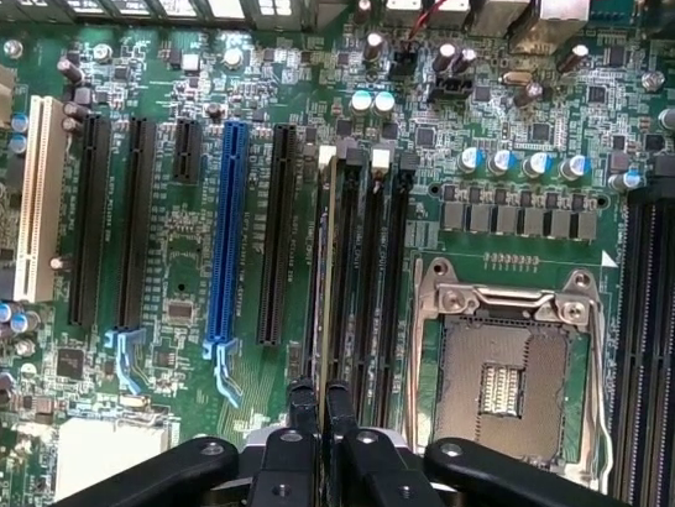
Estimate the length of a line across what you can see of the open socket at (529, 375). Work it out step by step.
Physical size ≈ 7.4 cm
Opposite edges: (410, 367), (604, 380)
Size in pixels = √((604 - 410)² + (380 - 367)²) = 194 px
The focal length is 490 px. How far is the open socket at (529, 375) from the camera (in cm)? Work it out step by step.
Depth = focal length · physical size / size in pixels = 490 · 7.4 / 194 = 18.7 cm
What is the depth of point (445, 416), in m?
0.196
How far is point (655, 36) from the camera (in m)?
0.192
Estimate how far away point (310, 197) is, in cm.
20.3
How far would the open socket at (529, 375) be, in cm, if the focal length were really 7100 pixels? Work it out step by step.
Depth = focal length · physical size / size in pixels = 7100 · 7.4 / 194 = 270.8 cm
